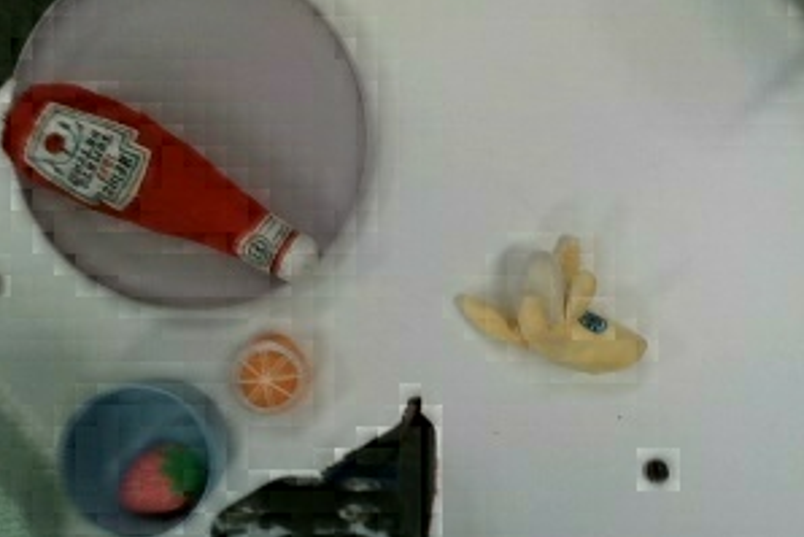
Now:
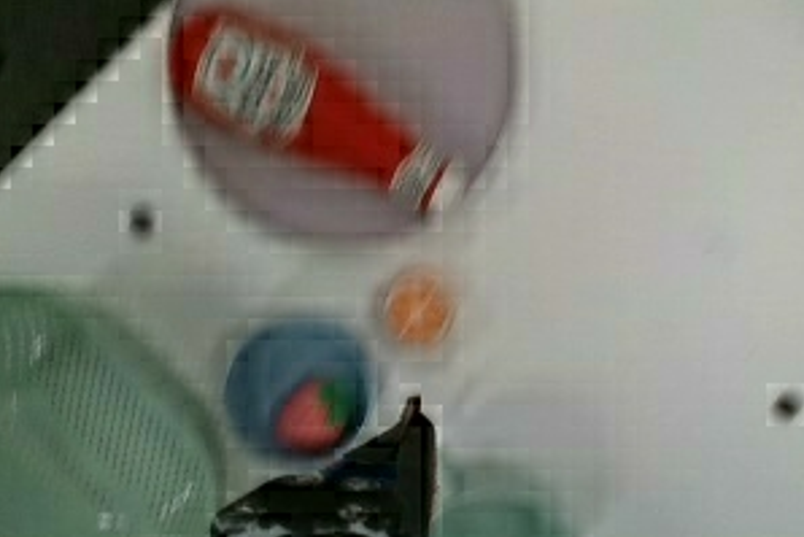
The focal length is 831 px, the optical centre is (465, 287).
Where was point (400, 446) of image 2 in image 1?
on the gripper
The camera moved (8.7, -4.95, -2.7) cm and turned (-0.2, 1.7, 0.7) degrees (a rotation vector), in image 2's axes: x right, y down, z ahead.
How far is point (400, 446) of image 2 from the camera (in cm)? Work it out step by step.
Match in image 1: it moves with the camera, so can't triangulate
Estimated depth ≈ 13.7 cm
